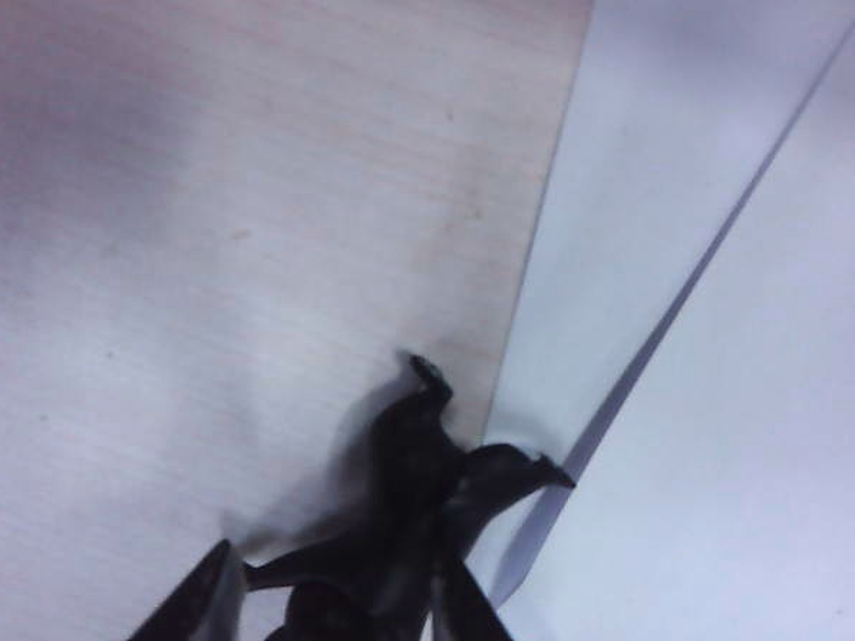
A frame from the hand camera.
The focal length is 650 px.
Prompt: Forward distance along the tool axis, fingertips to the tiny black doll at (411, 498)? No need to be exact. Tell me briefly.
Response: Still 13 mm.

